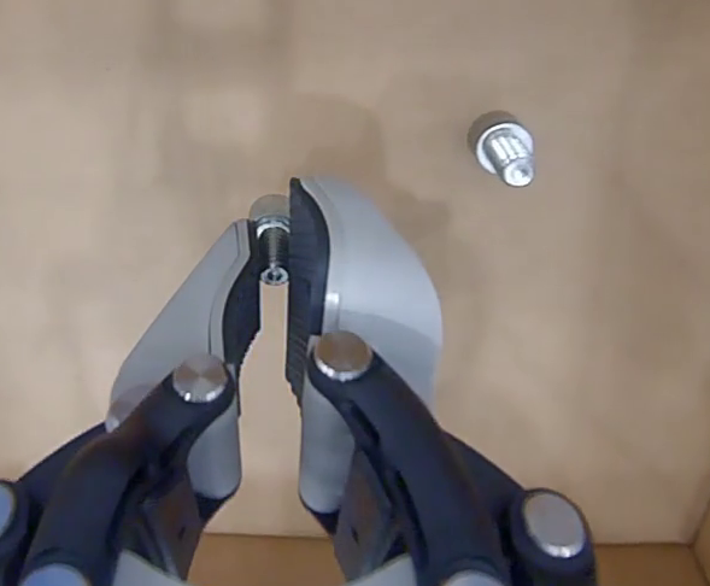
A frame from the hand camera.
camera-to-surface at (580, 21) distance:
124 mm
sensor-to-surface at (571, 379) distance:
180 mm
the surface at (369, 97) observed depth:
131 mm
